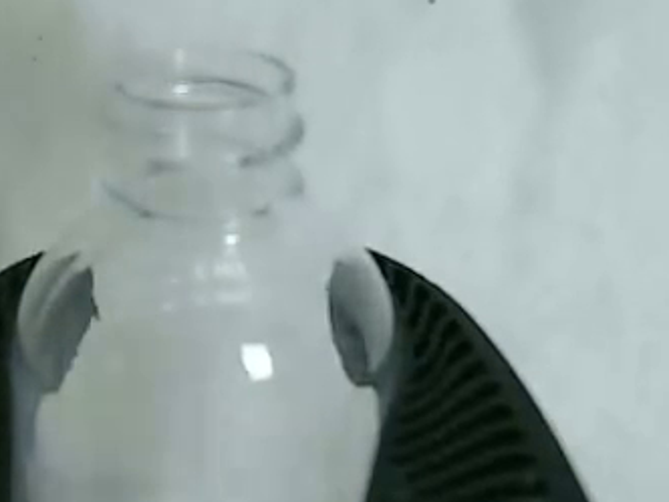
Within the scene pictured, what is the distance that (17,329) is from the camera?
113 mm

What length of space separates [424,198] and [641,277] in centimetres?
4.7

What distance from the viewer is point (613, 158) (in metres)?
0.180

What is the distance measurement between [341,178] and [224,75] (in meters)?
0.029

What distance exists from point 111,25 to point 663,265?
0.117m

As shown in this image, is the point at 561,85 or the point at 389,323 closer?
the point at 389,323

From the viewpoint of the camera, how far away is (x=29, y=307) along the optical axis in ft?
0.389

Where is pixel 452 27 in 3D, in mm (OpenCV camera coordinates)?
(22, -41, 167)

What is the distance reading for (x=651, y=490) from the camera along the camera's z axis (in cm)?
20.3

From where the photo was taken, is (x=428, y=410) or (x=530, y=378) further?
(x=530, y=378)

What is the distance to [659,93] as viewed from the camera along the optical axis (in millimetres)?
179

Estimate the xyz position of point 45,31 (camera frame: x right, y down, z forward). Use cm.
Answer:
(-5.1, -3.9, 15.4)

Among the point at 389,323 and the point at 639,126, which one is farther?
the point at 639,126

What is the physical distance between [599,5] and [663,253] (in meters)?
0.051

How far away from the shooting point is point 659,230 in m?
0.186

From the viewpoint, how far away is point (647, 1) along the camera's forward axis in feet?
0.568

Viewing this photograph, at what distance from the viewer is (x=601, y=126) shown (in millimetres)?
178

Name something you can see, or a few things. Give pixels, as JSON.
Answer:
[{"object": "uncapped clear bottle", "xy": [200, 458]}]
